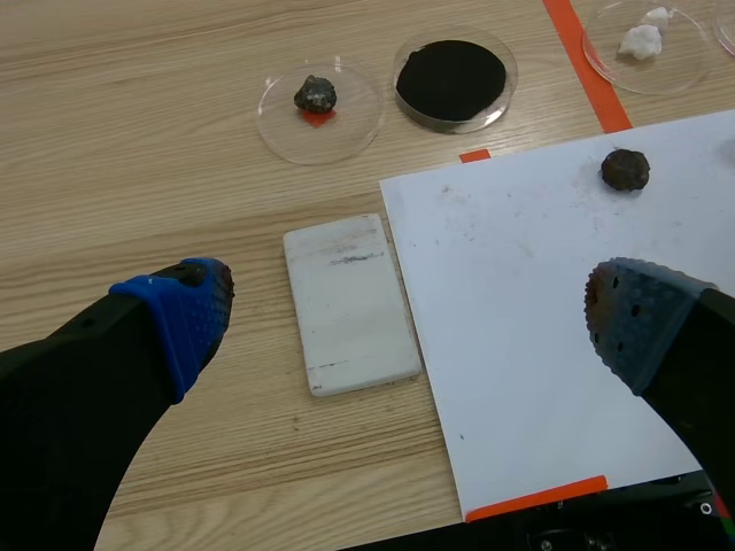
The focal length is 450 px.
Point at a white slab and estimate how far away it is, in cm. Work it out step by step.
Location: (350, 301)
Opposite edges: (331, 223), (367, 386)
Size in the image = √((367 - 331)² + (386 - 223)²) = 167 px
Real size ≈ 10.2 cm
Distance = focal length · real size / size in the image = 450 · 10.2 / 167 = 27.5 cm
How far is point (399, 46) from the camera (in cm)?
34.2
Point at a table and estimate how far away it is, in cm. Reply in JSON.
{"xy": [139, 138], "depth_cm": 32.4}
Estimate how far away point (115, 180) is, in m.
0.313
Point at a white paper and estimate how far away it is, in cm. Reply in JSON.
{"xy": [517, 299], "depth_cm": 26.8}
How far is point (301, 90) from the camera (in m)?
0.312
